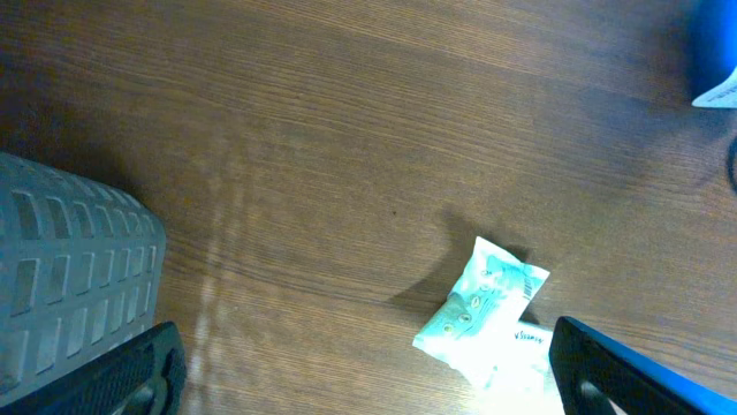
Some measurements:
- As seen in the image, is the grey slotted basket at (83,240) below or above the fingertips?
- above
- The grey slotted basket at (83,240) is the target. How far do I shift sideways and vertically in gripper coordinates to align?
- left 17.3 cm, down 4.4 cm
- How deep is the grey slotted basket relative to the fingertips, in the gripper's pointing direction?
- 12.2 cm
